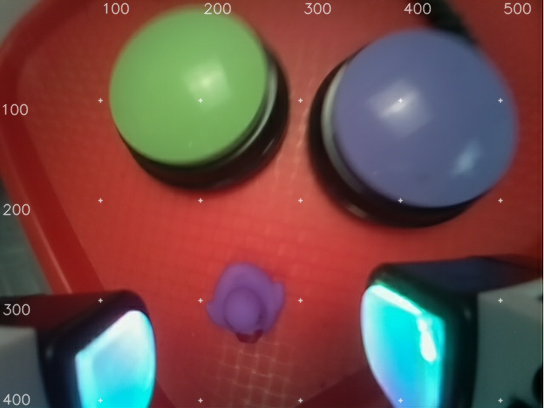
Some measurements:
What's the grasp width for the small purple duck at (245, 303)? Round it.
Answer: 3 centimeters
